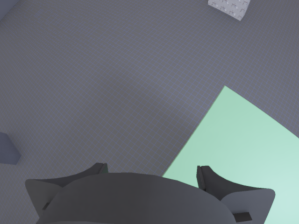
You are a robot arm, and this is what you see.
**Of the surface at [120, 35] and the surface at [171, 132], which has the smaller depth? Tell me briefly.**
Closer: the surface at [171, 132]

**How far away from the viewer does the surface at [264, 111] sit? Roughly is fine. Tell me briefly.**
Roughly 1.3 m from the viewpoint.

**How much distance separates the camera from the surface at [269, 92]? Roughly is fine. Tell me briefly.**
Looks like 1.3 m.

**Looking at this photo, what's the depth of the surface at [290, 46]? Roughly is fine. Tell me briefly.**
Maybe 1.4 m.

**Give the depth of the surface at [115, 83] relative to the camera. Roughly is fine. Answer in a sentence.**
I'd estimate 1.5 m.

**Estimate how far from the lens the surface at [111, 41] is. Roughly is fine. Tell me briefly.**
1.6 m, roughly.

